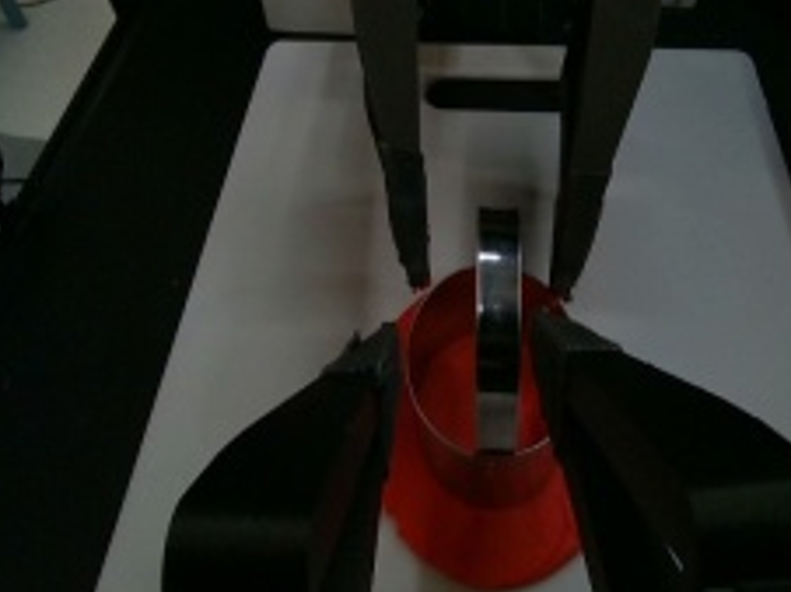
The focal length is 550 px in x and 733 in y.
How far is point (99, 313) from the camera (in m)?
0.24
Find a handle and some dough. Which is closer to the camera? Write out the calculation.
Handle: at (491, 303), depth ≈ 15.6 cm
Dough: at (477, 516), depth ≈ 19.3 cm
Compare the depths: 15.6 < 19.3
Closer: handle
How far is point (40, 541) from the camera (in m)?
0.20
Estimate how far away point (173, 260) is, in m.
0.26
